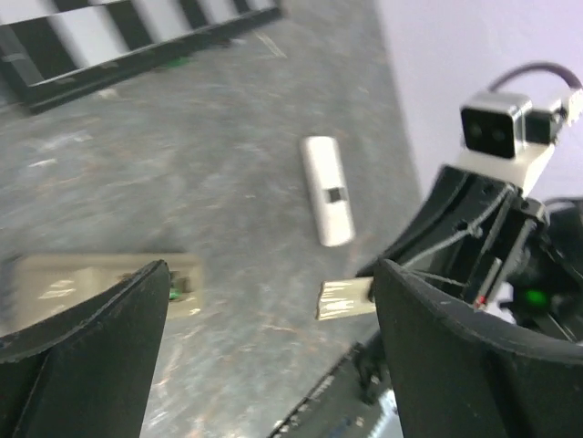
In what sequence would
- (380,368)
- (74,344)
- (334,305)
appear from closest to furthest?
(74,344), (334,305), (380,368)

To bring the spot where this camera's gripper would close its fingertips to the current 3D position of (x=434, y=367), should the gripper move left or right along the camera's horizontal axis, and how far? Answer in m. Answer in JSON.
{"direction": "right", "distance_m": 0.045}

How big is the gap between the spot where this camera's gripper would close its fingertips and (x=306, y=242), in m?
0.310

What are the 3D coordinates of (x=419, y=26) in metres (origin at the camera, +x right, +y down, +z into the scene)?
(0.233, -0.350, 0.724)

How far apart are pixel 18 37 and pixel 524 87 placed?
70.8 cm

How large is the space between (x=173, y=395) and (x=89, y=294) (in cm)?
11.4

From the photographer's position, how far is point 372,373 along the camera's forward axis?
1.698 feet

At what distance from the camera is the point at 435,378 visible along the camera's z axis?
0.333 ft

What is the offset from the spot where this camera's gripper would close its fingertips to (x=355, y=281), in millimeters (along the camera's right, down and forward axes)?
(47, 19, 92)

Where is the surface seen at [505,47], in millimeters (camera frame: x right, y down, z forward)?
(353, -283, 662)

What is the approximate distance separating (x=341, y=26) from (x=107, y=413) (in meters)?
0.615

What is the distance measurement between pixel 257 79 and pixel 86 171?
22.2 cm

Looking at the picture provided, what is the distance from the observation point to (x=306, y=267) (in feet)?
1.481

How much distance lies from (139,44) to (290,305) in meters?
0.282

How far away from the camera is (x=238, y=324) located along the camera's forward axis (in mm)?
360

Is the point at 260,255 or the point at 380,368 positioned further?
the point at 380,368

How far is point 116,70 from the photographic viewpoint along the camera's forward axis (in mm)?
273

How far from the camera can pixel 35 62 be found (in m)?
0.232

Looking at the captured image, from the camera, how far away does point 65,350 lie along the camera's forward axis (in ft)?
0.259

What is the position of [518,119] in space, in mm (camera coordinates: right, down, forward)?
(152, -67, 269)

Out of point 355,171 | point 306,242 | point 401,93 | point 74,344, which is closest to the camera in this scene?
point 74,344

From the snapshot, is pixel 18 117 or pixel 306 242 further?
pixel 306 242

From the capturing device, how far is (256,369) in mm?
371

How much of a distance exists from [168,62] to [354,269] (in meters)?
0.348

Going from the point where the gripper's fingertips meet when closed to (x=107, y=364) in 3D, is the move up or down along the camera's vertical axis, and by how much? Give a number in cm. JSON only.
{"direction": "down", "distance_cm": 1.8}

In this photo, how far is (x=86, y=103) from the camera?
27.3 cm

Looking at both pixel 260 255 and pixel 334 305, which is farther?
pixel 260 255
